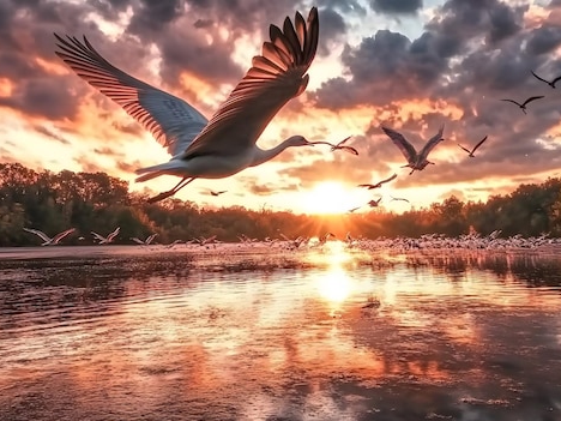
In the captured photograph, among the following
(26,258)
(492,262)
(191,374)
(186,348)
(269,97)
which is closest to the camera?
(269,97)

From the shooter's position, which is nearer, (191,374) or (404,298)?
(191,374)

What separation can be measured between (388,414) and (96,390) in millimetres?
4054

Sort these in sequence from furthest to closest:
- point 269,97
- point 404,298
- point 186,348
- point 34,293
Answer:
point 34,293
point 404,298
point 186,348
point 269,97

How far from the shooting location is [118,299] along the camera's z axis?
20.4 m

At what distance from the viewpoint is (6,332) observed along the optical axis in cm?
1387

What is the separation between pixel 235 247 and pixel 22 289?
174 ft

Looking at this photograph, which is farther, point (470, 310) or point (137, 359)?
point (470, 310)

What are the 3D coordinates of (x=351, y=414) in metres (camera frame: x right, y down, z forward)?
(0.83, 2.36, 7.37)

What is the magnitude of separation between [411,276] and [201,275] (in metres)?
9.82

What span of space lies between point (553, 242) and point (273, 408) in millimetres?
59977

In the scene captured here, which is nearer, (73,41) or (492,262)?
(73,41)

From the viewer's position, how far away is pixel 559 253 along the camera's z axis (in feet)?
144

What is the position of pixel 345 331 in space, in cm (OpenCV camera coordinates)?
(133, 247, 1301)

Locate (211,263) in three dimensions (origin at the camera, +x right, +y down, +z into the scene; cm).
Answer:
(-449, 344, 4177)

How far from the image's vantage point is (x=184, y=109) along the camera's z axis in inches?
328

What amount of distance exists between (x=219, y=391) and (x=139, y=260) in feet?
138

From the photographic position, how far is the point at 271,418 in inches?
289

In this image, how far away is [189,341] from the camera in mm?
12292

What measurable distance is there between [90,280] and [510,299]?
18.7 m

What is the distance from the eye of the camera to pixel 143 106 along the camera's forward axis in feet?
27.1

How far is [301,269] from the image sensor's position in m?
34.6

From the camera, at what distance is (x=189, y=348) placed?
38.1ft
